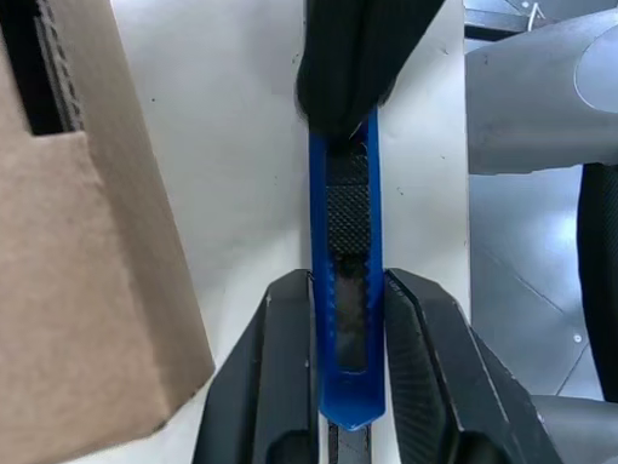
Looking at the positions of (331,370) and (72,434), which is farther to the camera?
(331,370)

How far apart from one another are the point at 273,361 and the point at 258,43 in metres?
0.088

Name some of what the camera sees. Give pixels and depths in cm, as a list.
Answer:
- blue cutter (347, 285): 10.1 cm

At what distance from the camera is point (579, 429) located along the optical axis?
259mm

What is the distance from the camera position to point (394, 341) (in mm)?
86

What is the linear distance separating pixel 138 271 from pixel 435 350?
4.2cm

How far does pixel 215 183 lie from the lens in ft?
0.380

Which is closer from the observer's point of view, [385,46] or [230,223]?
[385,46]

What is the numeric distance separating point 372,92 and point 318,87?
0.042 ft

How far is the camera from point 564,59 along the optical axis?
0.921 feet

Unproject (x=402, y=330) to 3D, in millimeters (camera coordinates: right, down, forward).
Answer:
(16, 17, 80)

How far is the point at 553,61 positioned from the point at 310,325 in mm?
281

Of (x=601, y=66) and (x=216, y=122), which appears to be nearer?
(x=216, y=122)

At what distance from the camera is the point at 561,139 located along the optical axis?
30.0cm

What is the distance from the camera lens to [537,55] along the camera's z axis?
291mm

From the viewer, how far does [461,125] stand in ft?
0.398

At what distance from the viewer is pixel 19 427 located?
5.3cm

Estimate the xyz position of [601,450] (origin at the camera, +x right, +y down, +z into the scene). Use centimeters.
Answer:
(15.6, 11.7, 24.8)
